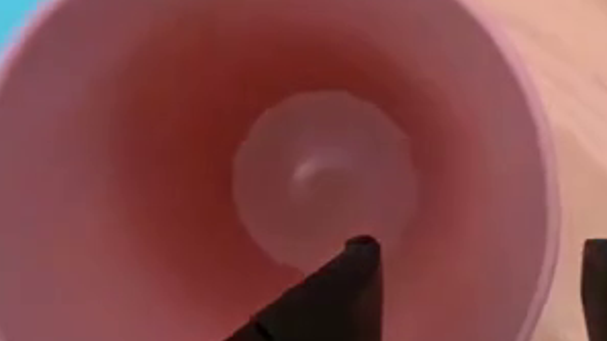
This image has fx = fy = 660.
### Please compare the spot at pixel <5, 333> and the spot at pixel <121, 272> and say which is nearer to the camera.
The spot at pixel <5, 333>.

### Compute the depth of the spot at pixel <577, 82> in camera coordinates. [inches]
7.3 in.

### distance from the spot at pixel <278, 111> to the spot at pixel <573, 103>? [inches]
3.4 in.

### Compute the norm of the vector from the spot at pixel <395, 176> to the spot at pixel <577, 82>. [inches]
2.4 in.

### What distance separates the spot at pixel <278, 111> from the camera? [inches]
7.5 in.

